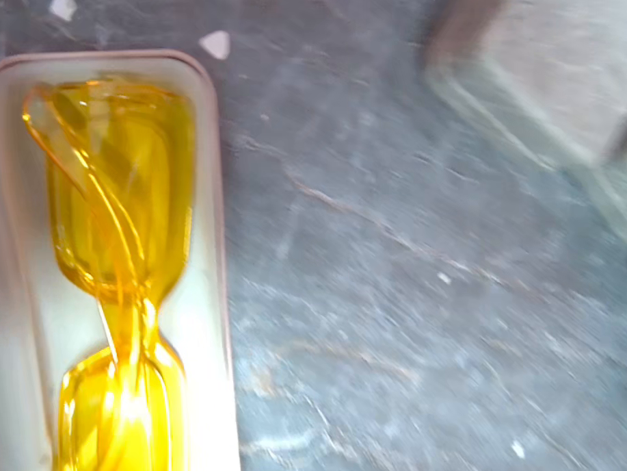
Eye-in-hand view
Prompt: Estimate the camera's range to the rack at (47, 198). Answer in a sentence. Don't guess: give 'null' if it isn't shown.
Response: null

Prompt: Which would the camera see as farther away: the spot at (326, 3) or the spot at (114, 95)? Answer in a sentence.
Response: The more distant is the spot at (326, 3).

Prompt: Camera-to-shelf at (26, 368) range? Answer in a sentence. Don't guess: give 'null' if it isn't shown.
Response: null

